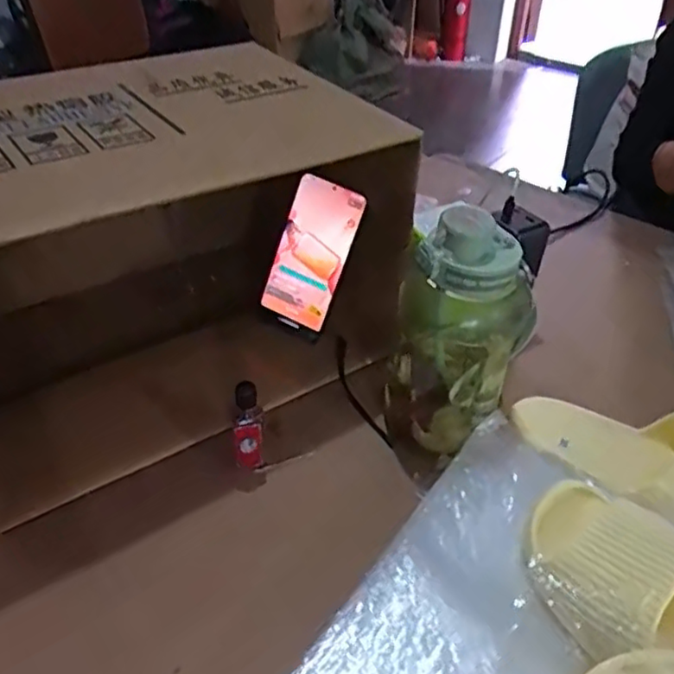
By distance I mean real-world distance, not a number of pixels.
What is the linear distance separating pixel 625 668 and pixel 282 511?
278 mm

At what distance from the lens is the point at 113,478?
1.869 feet

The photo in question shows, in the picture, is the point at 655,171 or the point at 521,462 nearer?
the point at 521,462

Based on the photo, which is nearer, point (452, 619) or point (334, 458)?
point (452, 619)

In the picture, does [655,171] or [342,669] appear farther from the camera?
[655,171]

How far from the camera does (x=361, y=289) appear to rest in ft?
2.17

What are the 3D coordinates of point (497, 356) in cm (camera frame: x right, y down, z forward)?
(13.1, 1.6, 54.8)

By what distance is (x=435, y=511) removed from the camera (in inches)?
20.37

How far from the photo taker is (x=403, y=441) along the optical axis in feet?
2.00

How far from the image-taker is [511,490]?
53.8cm

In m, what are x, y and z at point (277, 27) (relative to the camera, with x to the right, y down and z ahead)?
(-0.227, -1.190, 2.574)

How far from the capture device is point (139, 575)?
20.17 inches

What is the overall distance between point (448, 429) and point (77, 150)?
1.238ft

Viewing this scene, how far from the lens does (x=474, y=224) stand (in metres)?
0.51

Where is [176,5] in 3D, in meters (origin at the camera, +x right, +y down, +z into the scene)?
(-0.598, -1.236, 2.499)

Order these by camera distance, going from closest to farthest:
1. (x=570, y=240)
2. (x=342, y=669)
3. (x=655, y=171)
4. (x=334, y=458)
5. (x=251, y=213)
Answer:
(x=342, y=669) < (x=334, y=458) < (x=251, y=213) < (x=570, y=240) < (x=655, y=171)

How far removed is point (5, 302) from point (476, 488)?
53.4 centimetres

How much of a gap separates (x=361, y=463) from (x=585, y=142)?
1.09 metres

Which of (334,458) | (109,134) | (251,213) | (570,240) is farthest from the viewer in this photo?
(570,240)

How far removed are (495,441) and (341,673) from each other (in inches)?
9.21

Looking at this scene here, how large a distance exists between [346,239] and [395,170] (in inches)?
3.77

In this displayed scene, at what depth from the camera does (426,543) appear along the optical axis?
0.50m

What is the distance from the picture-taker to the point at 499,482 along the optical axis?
21.30 inches
